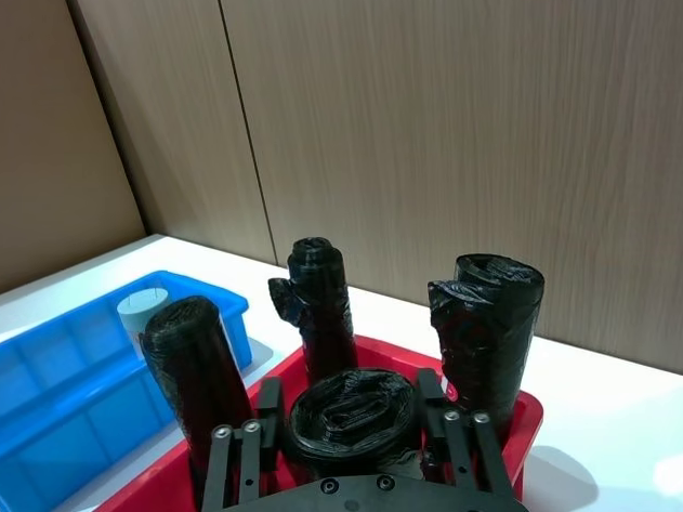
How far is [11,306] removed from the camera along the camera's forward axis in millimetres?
677

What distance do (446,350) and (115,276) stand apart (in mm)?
666

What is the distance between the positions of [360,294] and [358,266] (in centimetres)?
3.6

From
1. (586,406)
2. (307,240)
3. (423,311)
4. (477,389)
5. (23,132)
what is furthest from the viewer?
(23,132)

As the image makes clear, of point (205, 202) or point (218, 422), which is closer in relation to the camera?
point (218, 422)

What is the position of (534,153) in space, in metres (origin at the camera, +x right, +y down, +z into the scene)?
(0.162, -0.087, 0.358)

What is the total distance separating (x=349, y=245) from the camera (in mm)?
549

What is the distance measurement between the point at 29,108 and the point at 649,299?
2.994ft

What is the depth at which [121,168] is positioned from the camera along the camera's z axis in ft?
2.79

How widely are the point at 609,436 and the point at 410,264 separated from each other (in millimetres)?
251

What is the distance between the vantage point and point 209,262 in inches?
28.32

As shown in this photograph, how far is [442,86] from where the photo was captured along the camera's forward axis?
386 millimetres

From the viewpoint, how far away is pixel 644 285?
344 millimetres

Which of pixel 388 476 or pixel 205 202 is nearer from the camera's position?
pixel 388 476

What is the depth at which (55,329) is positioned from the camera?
43.8 centimetres

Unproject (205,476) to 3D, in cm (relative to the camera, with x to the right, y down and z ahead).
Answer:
(-7.8, 12.6, 24.2)

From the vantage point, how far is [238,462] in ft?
0.43

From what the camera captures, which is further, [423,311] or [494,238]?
[423,311]

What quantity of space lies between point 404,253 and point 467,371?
279 mm

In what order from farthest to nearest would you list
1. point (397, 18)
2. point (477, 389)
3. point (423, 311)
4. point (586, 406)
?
point (423, 311), point (397, 18), point (586, 406), point (477, 389)

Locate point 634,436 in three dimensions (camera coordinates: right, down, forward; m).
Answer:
(0.212, 0.131, 0.306)

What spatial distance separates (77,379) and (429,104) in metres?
0.46

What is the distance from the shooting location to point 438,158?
41.8cm
